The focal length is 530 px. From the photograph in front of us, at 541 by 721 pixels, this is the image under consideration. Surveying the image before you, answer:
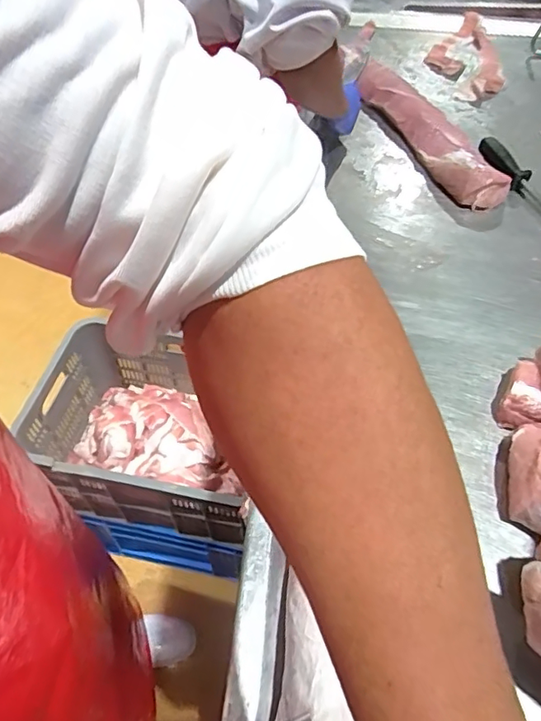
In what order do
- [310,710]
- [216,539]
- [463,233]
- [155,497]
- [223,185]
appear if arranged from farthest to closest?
[216,539] > [155,497] > [463,233] > [310,710] > [223,185]

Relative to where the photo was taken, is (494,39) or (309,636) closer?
(309,636)

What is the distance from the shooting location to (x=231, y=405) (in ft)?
0.60

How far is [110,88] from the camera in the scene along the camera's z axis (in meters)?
0.15

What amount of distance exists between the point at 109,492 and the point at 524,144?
40.78 inches

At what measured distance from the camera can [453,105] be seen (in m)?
1.07

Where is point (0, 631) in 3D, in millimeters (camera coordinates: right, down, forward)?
(-131, 132, 255)

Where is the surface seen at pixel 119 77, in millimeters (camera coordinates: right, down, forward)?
(-42, -80, 148)

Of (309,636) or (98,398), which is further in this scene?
(98,398)

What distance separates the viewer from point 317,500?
168mm

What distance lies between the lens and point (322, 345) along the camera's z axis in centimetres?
16.9

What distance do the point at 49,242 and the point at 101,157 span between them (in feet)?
0.13

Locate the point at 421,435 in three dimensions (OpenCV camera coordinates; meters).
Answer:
(0.050, 0.025, 0.175)

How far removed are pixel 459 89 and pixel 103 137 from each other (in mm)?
1150

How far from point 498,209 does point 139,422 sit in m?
0.80

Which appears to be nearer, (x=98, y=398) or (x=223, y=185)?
(x=223, y=185)

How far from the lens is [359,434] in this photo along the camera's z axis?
168 mm

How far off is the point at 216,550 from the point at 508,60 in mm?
1283

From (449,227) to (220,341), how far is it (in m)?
0.77

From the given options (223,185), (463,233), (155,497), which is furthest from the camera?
(155,497)

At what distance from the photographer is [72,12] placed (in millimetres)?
141

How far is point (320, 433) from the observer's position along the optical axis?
168 mm

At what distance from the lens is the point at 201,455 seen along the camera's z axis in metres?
1.10
